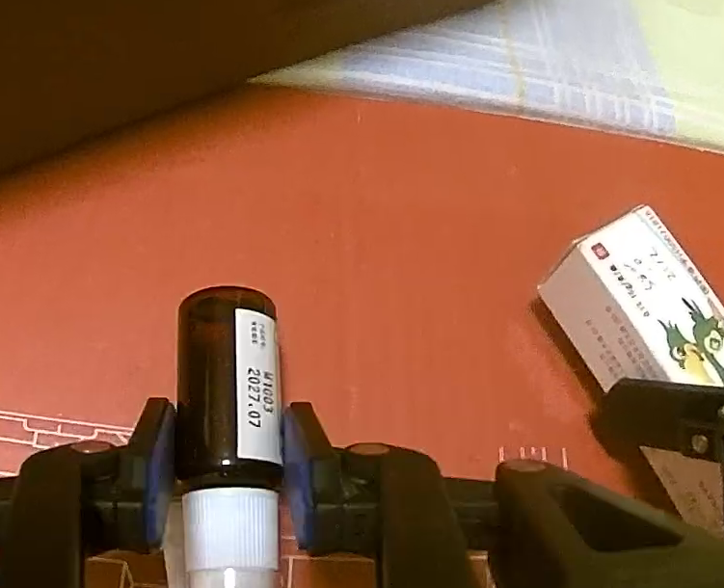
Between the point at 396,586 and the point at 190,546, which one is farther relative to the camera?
the point at 190,546

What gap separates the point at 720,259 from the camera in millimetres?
259

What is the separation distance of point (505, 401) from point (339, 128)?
4.25 inches

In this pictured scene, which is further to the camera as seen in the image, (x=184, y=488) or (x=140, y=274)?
(x=140, y=274)

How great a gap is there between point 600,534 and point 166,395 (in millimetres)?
131

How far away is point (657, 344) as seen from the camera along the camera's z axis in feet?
0.620

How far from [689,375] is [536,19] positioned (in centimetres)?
18.2

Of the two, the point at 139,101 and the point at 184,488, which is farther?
the point at 139,101

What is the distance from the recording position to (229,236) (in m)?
0.215

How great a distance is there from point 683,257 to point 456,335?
2.98 inches

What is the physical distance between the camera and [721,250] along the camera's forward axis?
10.29 inches

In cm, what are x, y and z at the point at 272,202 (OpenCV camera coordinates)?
(-2.8, -2.9, 22.4)

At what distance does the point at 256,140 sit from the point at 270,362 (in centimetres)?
10.4

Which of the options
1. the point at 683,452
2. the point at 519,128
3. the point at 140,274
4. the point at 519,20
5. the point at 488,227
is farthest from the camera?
the point at 519,20

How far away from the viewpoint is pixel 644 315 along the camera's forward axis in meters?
0.192

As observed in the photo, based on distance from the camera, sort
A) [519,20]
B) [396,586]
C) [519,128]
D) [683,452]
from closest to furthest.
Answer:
[396,586] < [683,452] < [519,128] < [519,20]

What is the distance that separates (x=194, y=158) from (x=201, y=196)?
0.60 inches

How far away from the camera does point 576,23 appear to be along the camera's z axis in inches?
12.01

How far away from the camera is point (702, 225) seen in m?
0.265

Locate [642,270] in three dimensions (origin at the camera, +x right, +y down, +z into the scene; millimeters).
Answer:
(83, -6, 200)

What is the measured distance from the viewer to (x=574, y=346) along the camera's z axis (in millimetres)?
225

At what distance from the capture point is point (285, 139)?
0.237 metres

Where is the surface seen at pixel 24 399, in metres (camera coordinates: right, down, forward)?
(-0.089, 0.030, 0.176)
